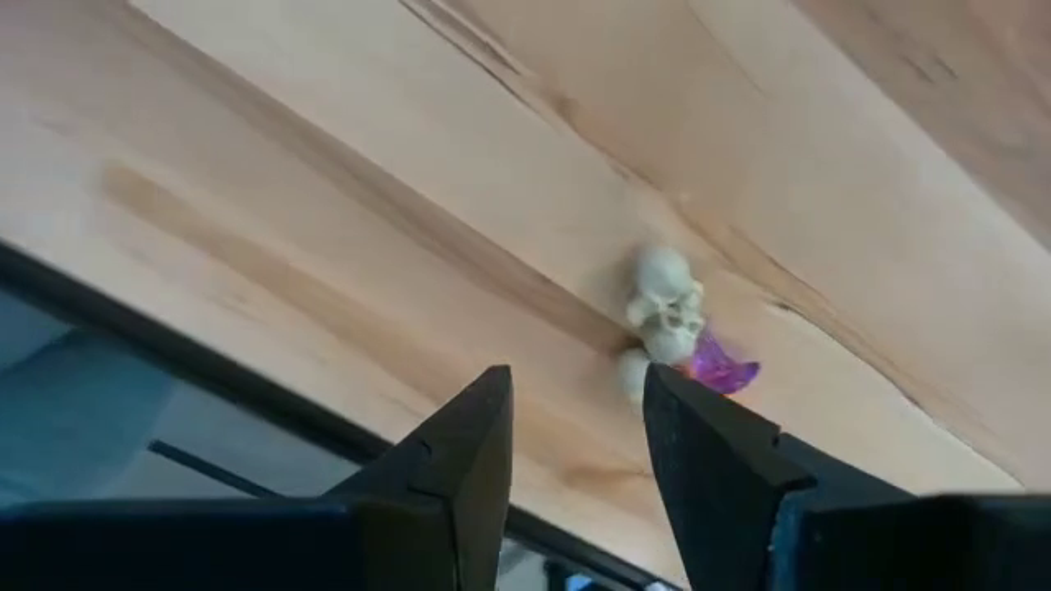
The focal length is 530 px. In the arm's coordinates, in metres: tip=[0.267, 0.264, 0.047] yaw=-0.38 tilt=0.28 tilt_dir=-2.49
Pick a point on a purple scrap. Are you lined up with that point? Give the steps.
Purple scrap: pixel (718, 361)
Where the gripper would land: (598, 262)
Offset right in the picture ≈ 0.039 m
Offset up in the picture ≈ -0.032 m
Picture right, in the arm's axes = (cos(yaw), sin(yaw)) = (cos(-0.38), sin(-0.38)) = (0.929, -0.371)
Picture up, in the arm's axes = (-sin(yaw), cos(yaw)) = (0.371, 0.929)
Move = offset right · picture right + offset up · picture up = 0.039 · (0.929, -0.371) + (-0.032) · (0.371, 0.929) = (0.024, -0.044) m
New position = tip + move = (0.267, 0.264) + (0.024, -0.044) = (0.291, 0.220) m
Length of the move = √(0.024² + (-0.044)²) = 0.050 m
Lined up (within 0.02 m)? 0.050 ≥ 0.02, so no
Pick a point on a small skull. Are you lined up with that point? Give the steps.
Small skull: pixel (665, 307)
Where the gripper would land: (598, 262)
Offset right in the picture ≈ 0.020 m
Offset up in the picture ≈ -0.012 m
Picture right, in the arm's axes = (cos(yaw), sin(yaw)) = (cos(-0.38), sin(-0.38)) = (0.929, -0.371)
Picture up, in the arm's axes = (-sin(yaw), cos(yaw)) = (0.371, 0.929)
Move = offset right · picture right + offset up · picture up = 0.020 · (0.929, -0.371) + (-0.012) · (0.371, 0.929) = (0.014, -0.019) m
New position = tip + move = (0.267, 0.264) + (0.014, -0.019) = (0.281, 0.245) m
Length of the move = √(0.014² + (-0.019)²) = 0.024 m
Lined up (within 0.02 m)? 0.024 ≥ 0.02, so no
